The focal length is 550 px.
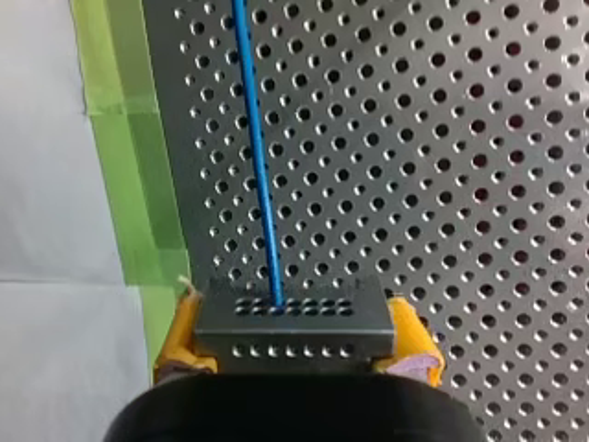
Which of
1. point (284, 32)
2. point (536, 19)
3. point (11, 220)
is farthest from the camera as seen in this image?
point (11, 220)

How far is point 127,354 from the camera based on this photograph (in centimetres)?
41.1

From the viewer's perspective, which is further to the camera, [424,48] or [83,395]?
[83,395]

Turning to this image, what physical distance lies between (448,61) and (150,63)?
18.4 cm

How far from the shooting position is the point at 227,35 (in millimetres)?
343

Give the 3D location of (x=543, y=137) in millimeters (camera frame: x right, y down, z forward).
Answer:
(141, -47, 318)

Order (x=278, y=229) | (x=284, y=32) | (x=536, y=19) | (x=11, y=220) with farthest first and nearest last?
(x=11, y=220), (x=278, y=229), (x=284, y=32), (x=536, y=19)

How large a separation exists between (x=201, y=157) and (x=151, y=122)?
1.59 inches

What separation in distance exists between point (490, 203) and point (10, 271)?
13.71 inches

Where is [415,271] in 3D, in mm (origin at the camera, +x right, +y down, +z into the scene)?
(76, 32, 349)

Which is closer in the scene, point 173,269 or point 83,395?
point 173,269

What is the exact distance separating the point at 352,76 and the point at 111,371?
279 millimetres

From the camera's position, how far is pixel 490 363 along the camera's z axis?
0.352 meters

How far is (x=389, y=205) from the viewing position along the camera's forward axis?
0.344 m

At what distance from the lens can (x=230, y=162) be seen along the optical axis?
36.0 cm

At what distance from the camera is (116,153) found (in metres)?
0.375

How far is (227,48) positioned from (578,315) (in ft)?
0.877

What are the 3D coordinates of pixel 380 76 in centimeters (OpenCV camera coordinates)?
(5.0, -8.5, 32.9)

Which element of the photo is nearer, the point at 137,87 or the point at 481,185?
the point at 481,185

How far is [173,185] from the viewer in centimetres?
37.2

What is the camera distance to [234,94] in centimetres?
35.2

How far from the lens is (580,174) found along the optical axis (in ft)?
1.043

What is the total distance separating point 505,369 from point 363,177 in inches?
5.95
